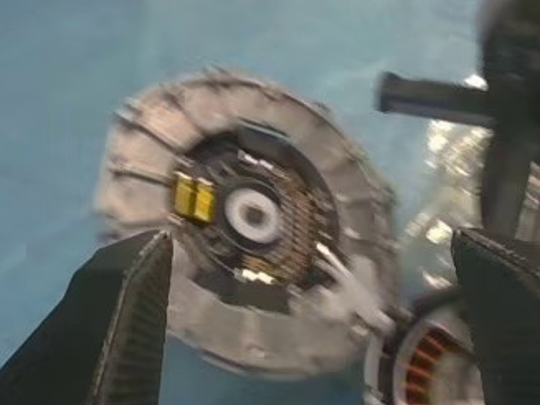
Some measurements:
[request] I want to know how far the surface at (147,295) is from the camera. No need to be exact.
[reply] 9 cm
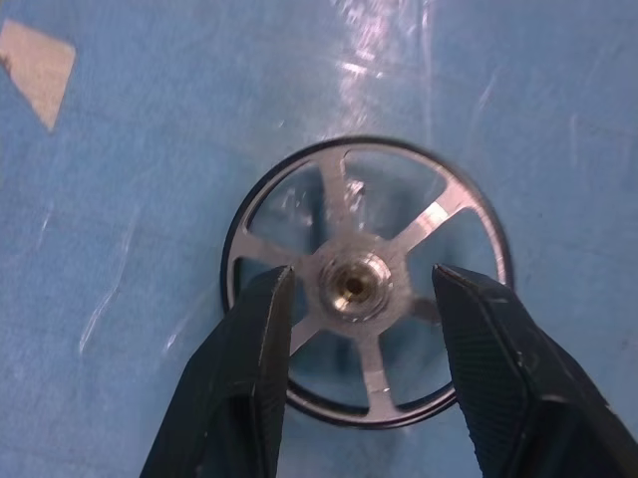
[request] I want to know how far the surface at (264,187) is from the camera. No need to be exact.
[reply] 13 cm
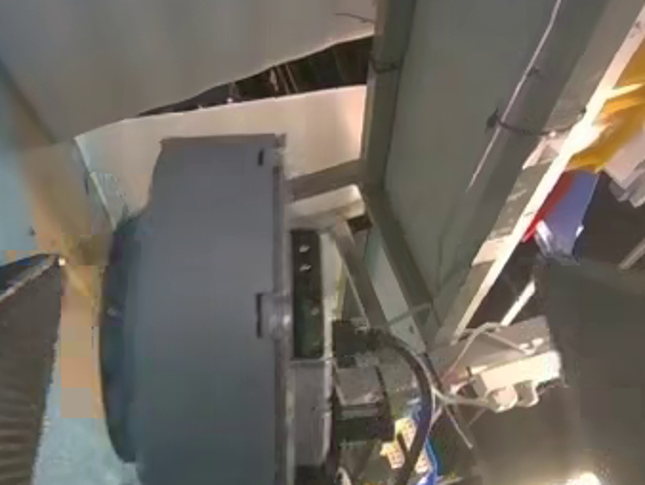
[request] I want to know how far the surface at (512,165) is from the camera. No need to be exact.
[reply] 53 cm
